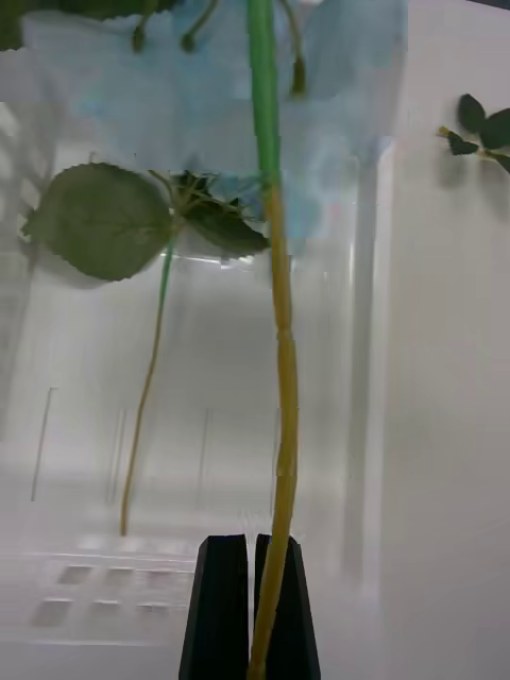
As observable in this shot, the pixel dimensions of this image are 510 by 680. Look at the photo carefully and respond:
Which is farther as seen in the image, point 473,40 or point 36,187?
point 473,40

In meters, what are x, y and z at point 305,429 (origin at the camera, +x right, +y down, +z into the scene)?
(0.038, 0.065, 0.304)

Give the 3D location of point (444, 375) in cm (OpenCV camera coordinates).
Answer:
(15.5, 2.9, 33.5)

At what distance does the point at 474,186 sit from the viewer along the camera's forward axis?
1.210 feet

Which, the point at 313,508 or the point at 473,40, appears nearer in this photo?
the point at 313,508

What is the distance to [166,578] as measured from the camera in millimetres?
255

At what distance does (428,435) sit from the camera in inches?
12.80

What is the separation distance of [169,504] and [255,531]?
0.062 meters

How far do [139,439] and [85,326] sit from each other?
0.290ft

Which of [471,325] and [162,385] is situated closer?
[162,385]

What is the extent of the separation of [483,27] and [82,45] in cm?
37.8

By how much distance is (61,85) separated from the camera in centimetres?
28.6

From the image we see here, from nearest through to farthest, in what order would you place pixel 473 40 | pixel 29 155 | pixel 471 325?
1. pixel 29 155
2. pixel 471 325
3. pixel 473 40

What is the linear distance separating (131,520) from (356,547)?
0.151m

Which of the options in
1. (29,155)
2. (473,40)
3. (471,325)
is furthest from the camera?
(473,40)

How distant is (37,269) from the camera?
296mm

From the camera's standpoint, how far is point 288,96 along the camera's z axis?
0.293 metres

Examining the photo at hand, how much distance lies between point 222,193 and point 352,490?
0.768 ft

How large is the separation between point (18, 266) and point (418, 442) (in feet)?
1.044

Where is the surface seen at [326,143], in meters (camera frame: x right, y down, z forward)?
(0.058, -0.155, 0.327)

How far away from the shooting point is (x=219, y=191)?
12.29 inches

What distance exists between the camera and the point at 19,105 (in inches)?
10.11

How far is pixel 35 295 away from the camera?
0.293 m
